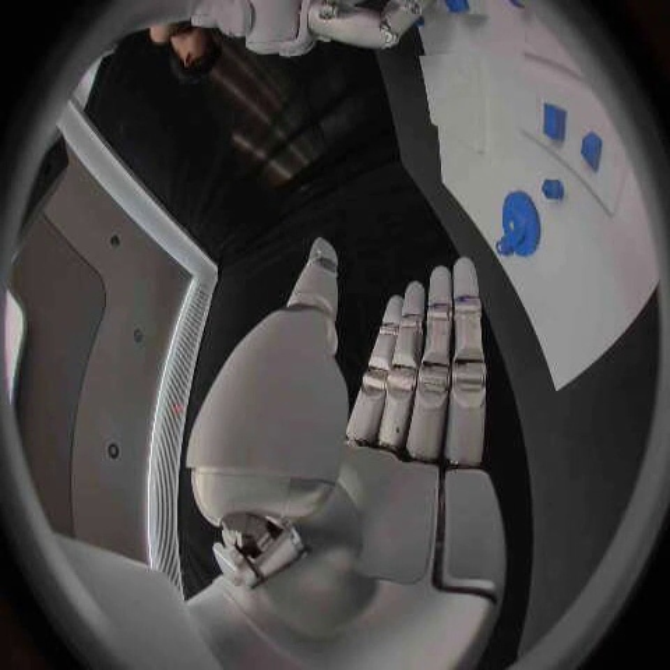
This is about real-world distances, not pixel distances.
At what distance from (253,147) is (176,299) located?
1100mm

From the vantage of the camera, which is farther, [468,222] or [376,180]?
[376,180]

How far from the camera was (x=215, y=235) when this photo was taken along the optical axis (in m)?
1.403

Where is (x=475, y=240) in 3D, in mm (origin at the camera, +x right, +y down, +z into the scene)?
(240, -132, 260)

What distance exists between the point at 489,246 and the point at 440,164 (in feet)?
0.533

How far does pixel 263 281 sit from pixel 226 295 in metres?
0.459

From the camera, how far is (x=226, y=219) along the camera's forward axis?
1293mm

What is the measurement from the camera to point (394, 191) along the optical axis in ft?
2.953

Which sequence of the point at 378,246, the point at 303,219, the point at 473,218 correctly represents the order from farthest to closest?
the point at 303,219
the point at 378,246
the point at 473,218

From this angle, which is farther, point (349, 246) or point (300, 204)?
point (300, 204)

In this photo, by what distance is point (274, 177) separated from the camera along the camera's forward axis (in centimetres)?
106.4

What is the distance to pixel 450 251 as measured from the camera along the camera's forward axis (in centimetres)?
65.5

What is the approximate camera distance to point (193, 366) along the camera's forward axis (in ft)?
4.062

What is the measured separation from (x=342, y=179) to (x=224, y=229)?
3.446 feet

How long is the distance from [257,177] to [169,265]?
3.106 feet

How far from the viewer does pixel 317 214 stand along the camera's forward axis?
113.3 centimetres

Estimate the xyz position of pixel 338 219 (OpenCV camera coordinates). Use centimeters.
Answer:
(0.8, -53.5, 101.5)

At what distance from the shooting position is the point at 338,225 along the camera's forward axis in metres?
0.999

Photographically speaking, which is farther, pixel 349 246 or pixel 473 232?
pixel 349 246

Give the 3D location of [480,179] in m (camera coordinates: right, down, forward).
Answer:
(0.186, -0.162, 0.169)

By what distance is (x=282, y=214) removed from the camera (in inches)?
50.48

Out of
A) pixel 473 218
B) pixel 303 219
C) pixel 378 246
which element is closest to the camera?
pixel 473 218

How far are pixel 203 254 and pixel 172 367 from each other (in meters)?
0.931
